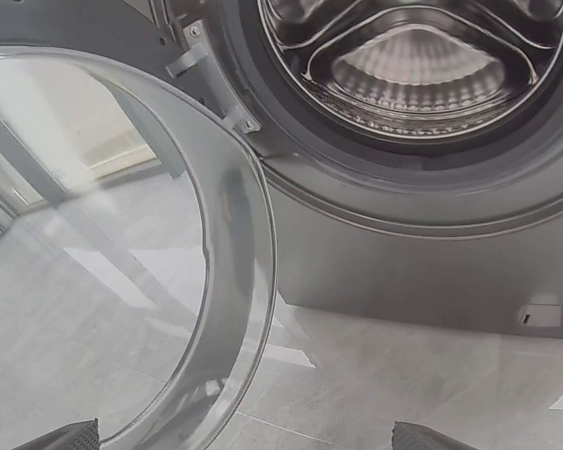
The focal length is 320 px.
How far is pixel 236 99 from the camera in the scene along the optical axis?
32.4cm

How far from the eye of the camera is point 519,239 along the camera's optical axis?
0.32 metres

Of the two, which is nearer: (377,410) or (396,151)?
(396,151)

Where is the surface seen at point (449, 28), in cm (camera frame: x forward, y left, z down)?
(43.1, -26.1, -30.5)

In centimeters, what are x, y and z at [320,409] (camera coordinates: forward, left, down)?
(48.3, -7.4, 30.7)

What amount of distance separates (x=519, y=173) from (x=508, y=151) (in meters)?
0.02

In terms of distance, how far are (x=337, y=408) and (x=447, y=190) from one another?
0.38 m

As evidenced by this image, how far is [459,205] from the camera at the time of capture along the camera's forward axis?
0.32 m

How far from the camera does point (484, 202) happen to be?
0.31 metres

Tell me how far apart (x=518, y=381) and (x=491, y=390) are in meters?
0.04

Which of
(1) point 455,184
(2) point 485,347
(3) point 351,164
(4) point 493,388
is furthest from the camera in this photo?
(2) point 485,347

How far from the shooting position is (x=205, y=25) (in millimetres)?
278

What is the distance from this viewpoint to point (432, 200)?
13.14 inches

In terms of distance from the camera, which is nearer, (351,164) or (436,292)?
(351,164)

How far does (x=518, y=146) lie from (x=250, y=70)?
25.8cm

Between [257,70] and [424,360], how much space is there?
1.603 ft

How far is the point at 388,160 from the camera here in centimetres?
35.3

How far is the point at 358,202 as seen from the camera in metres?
0.38

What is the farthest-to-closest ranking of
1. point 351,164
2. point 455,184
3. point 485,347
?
point 485,347, point 351,164, point 455,184

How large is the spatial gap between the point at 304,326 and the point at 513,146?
48.1 centimetres

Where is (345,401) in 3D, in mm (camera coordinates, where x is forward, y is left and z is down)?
(478, -113, 289)

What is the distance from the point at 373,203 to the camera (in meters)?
0.37

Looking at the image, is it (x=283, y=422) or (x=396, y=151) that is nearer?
(x=396, y=151)
